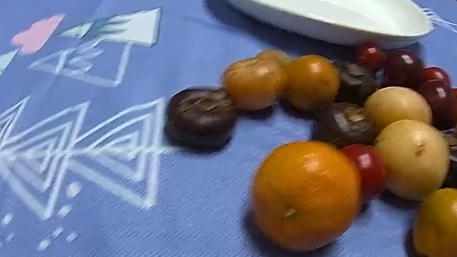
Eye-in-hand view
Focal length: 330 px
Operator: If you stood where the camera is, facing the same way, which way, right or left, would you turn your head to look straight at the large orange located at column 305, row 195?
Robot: right
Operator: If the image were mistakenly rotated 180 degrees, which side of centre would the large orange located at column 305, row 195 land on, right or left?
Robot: left
